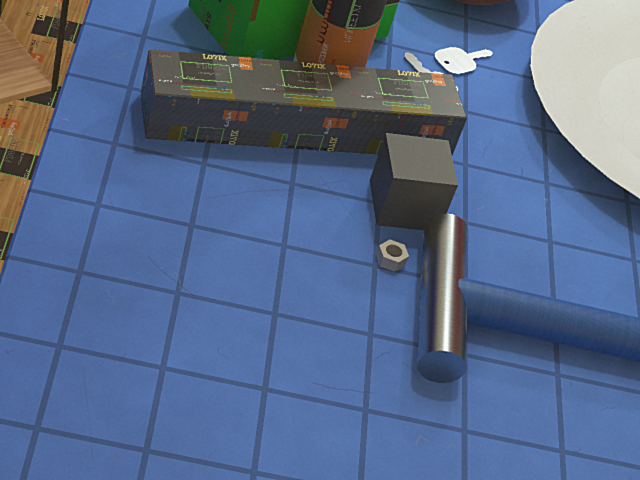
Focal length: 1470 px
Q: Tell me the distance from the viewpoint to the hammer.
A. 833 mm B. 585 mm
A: A.
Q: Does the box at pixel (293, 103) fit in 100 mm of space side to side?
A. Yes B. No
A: A.
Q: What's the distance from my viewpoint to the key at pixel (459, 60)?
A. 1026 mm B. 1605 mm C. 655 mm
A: A.
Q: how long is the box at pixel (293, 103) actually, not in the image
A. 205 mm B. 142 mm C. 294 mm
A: A.
